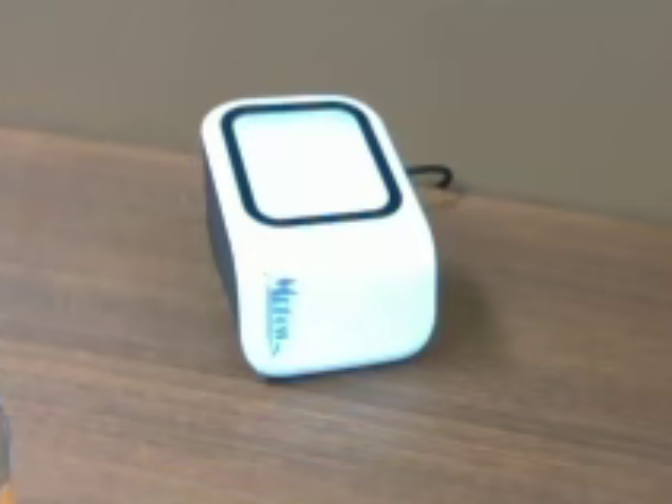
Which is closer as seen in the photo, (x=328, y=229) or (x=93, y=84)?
(x=328, y=229)

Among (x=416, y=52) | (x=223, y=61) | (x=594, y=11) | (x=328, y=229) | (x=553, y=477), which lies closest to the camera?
(x=553, y=477)

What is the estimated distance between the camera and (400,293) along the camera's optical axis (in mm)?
456

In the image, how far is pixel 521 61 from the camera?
598mm

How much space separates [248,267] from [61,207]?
8.31 inches

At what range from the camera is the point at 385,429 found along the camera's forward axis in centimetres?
42.7

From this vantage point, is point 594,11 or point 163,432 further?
point 594,11

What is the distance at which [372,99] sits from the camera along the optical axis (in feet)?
2.09

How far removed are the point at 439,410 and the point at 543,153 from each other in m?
0.24

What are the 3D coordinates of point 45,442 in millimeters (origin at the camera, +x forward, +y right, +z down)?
(419, -112, 74)

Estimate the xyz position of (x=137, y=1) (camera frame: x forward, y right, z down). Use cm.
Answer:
(65.3, -12.1, -15.6)

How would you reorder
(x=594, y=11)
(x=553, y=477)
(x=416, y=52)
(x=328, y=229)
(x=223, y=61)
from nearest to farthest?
1. (x=553, y=477)
2. (x=328, y=229)
3. (x=594, y=11)
4. (x=416, y=52)
5. (x=223, y=61)

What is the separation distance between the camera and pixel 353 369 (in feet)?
1.53

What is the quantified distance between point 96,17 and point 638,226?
1.192ft

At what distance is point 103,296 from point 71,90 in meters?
0.23

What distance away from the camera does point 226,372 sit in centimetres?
46.4

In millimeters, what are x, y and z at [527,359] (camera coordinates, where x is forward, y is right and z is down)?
(474, 90, 50)

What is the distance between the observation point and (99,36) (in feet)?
2.21

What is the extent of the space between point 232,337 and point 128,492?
0.366ft

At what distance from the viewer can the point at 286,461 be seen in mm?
410

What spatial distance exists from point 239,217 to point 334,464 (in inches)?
4.55

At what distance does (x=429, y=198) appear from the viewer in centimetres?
63.1
